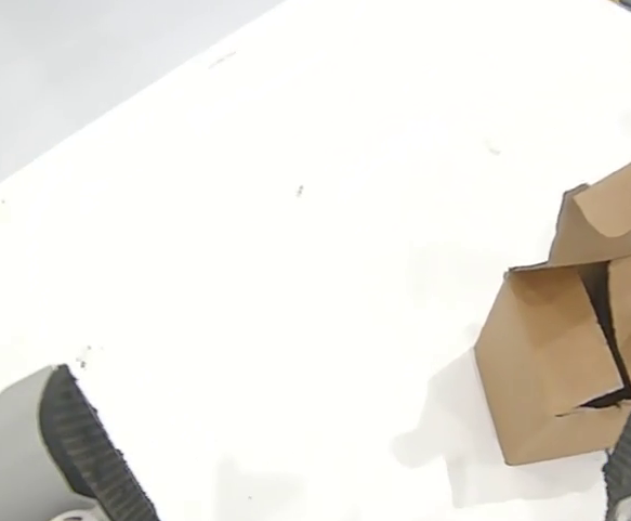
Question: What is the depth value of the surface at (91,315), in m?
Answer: 0.312 meters.

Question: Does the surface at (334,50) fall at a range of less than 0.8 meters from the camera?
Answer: Yes.

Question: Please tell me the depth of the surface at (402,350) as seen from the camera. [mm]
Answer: 309 millimeters.

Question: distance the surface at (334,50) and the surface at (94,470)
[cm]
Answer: 44.8 centimeters.

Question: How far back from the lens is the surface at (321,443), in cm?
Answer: 27.2 centimeters.

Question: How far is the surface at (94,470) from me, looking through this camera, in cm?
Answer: 8.5 centimeters.

